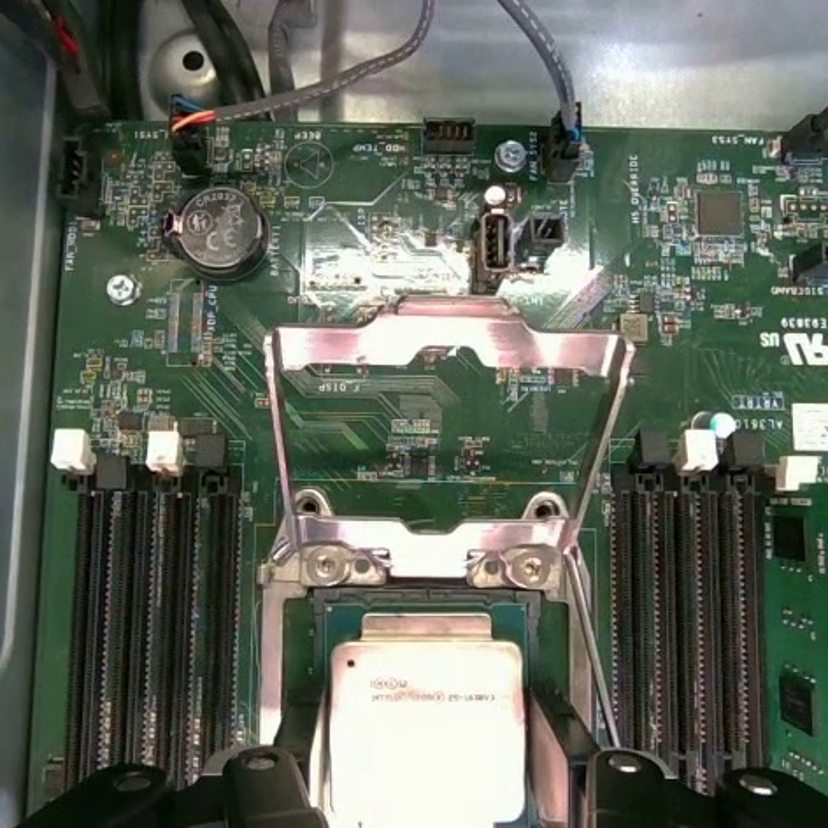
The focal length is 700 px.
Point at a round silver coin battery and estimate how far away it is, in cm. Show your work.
Position in the image: (220, 228)
Opposite edges: (190, 196), (249, 272)
Span in pixels = sqrt((249 - 190)^2 + (272 - 196)^2) = 96 px
True span ≈ 2.3 cm
Depth = focal length * true span / span in pixels = 700 * 2.3 / 96 = 16.8 cm
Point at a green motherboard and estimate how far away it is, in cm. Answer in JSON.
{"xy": [404, 197], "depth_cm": 17.1}
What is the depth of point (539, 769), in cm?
12.8
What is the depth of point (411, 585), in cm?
15.7
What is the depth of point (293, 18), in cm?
19.3
